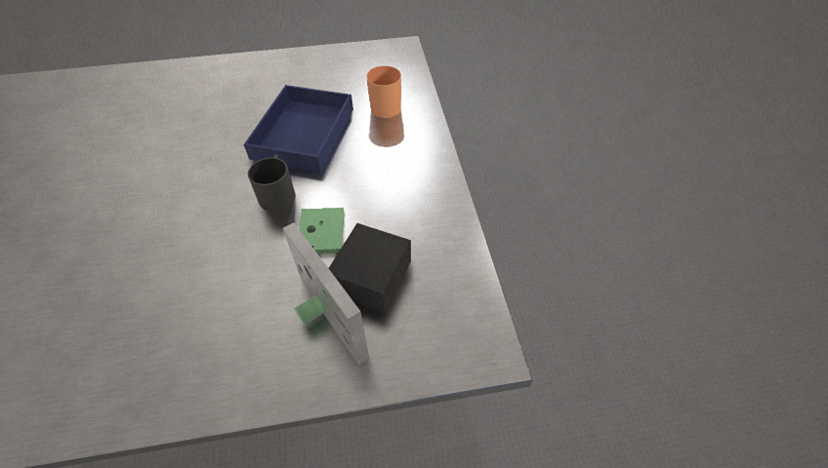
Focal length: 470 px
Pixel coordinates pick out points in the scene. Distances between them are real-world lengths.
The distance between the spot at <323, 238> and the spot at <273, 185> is 0.151 m.
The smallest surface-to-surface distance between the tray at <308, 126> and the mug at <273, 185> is 0.024 m.
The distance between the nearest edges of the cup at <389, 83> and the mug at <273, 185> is 0.293 m.
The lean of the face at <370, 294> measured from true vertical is 1 deg.
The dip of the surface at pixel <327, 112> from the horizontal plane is 0 deg.
